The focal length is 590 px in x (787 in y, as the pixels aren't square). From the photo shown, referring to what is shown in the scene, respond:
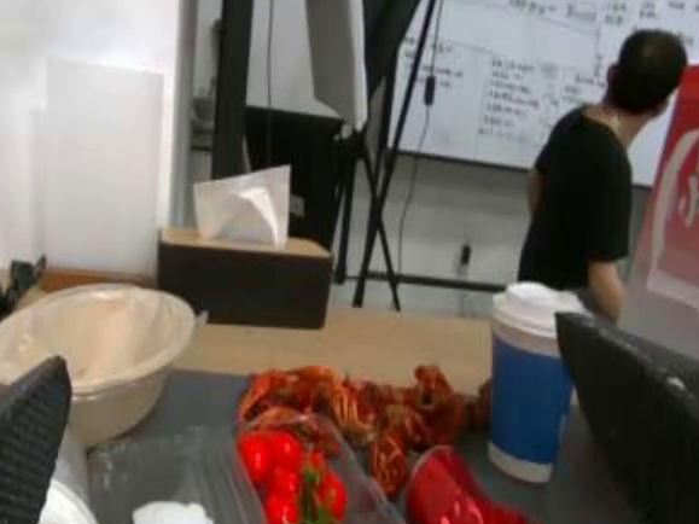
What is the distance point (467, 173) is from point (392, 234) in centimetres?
44.5

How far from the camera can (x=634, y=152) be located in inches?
129.88

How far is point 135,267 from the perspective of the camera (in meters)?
0.78

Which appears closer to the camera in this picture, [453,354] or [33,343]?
[33,343]

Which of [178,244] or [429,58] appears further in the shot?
[429,58]

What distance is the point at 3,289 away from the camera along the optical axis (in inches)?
28.17

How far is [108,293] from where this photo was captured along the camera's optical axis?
551mm

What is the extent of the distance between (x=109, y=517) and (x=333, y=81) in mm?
1195

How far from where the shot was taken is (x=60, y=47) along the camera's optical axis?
2.448ft

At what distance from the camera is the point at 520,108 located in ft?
9.82

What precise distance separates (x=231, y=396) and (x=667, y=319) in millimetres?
402

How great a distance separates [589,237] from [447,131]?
97.4 centimetres

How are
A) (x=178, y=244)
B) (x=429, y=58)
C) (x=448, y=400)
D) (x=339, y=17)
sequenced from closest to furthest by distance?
(x=448, y=400) → (x=178, y=244) → (x=339, y=17) → (x=429, y=58)

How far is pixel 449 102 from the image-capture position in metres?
2.87

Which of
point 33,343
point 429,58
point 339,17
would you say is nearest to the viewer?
point 33,343

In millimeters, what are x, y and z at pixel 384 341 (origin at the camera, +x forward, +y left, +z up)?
(827, -44, -83)

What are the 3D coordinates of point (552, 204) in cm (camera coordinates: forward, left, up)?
(215.2, -66.7, 13.7)

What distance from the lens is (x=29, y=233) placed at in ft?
2.55

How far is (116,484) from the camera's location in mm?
427

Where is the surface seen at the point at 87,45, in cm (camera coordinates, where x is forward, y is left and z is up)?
(75.4, 34.1, 21.2)

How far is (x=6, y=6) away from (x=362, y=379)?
1.864 ft

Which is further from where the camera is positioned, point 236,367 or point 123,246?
point 123,246

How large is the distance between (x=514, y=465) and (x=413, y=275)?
2.53 meters
